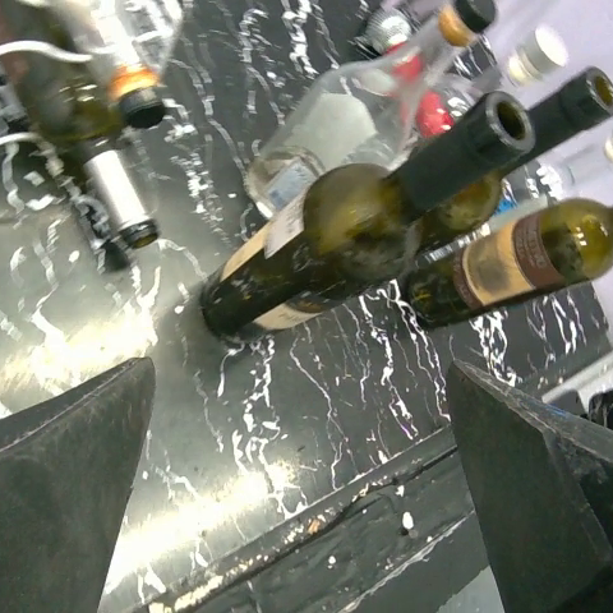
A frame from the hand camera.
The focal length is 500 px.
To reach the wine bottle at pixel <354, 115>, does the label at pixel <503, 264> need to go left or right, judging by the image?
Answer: Left
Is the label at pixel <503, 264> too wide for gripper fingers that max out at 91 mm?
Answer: No
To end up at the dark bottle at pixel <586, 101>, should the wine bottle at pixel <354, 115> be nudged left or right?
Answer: Right
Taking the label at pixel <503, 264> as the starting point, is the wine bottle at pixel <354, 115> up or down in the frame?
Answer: Up
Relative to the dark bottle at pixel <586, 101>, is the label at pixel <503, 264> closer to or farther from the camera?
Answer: Farther
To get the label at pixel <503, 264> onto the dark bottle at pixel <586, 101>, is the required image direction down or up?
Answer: Up
